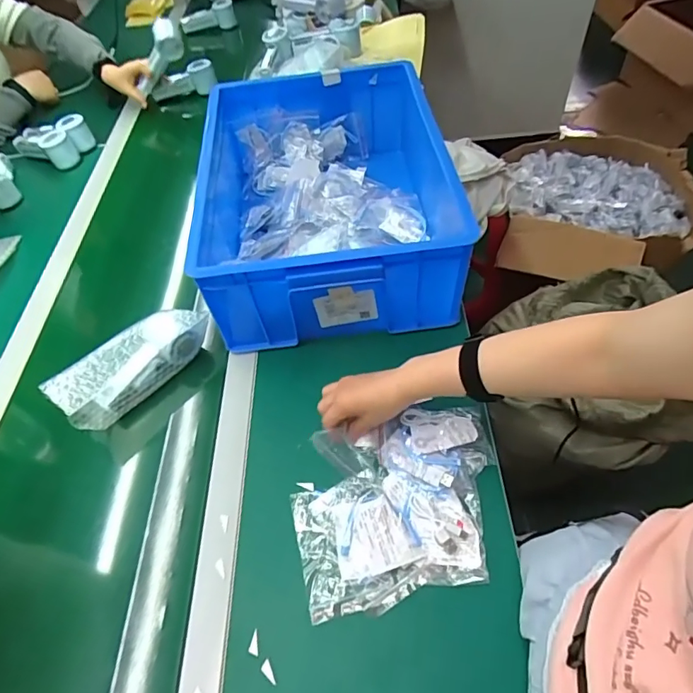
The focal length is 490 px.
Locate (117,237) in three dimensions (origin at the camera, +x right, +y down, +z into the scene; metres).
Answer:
(-0.658, -0.313, 1.393)

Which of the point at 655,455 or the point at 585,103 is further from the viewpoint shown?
the point at 585,103

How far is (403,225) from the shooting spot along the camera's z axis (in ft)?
2.54

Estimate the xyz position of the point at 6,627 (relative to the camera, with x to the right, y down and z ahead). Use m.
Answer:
(-0.470, 0.388, 0.671)

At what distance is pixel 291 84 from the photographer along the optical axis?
820mm

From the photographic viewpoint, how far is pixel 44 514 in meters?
0.98

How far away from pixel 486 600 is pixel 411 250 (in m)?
0.37

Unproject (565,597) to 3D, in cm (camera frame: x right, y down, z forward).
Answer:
(17.4, 20.0, 38.7)

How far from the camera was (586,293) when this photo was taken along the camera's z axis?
3.435 ft

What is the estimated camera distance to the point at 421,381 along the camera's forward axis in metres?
0.51

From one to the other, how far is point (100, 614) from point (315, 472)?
19.89 inches

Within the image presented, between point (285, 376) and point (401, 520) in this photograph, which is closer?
point (401, 520)

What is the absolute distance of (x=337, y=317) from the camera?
0.66 m

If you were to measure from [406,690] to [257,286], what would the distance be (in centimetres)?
43.8

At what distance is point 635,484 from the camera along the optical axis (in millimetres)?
1121

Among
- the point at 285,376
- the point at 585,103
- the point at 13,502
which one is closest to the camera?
the point at 285,376

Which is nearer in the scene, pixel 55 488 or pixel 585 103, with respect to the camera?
pixel 55 488

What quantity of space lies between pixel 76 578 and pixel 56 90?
3.467ft

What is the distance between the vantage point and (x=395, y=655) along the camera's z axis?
45.3 cm

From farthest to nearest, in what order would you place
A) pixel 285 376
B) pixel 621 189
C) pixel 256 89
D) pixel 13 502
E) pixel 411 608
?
pixel 621 189 → pixel 13 502 → pixel 256 89 → pixel 285 376 → pixel 411 608

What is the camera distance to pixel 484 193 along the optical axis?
41.90 inches

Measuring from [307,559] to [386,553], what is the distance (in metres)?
0.08

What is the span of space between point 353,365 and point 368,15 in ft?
2.99
